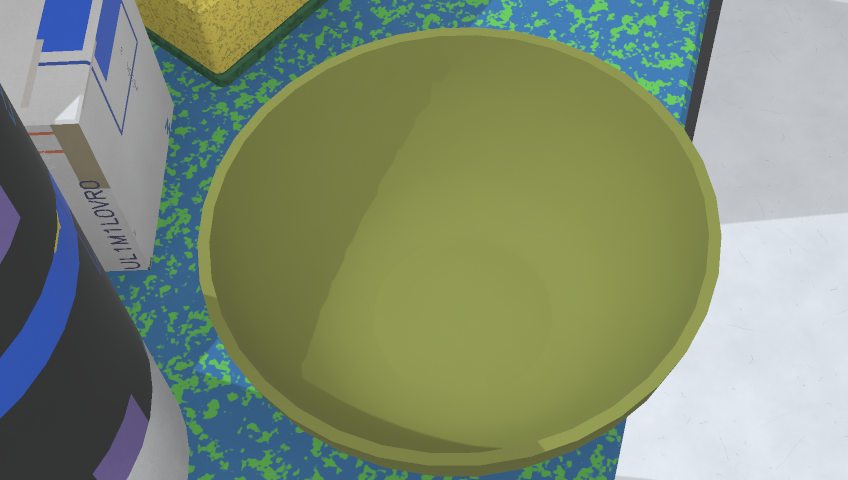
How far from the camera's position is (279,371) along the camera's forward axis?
30.1 centimetres

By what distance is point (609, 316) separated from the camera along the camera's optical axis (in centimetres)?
32.4

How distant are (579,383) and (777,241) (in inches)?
32.54

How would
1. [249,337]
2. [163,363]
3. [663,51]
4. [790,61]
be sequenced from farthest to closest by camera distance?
[790,61], [663,51], [163,363], [249,337]

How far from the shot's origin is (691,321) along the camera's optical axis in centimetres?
27.5

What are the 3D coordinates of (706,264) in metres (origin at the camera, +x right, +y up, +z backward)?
(0.068, -0.006, -0.283)

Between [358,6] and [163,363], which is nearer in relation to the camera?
[163,363]

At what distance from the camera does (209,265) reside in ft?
0.956

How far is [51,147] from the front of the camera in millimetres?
302

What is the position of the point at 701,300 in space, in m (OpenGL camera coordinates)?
(0.066, -0.014, -0.278)

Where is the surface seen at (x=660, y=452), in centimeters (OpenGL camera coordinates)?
(19.9, -17.9, -98.3)

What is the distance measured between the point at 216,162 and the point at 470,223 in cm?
8.6

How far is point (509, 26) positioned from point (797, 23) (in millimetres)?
922

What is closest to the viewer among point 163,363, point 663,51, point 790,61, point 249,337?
point 249,337

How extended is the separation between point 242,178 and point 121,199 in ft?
0.126

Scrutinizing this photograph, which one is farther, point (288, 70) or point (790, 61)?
point (790, 61)

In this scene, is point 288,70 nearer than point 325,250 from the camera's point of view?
No

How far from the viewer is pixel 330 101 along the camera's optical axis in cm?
33.1

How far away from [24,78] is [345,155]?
0.298ft

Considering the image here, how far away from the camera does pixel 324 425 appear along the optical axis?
266mm

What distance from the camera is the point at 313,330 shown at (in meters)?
0.326

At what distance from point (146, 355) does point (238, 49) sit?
132mm

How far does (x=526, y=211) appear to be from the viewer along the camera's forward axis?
348 millimetres
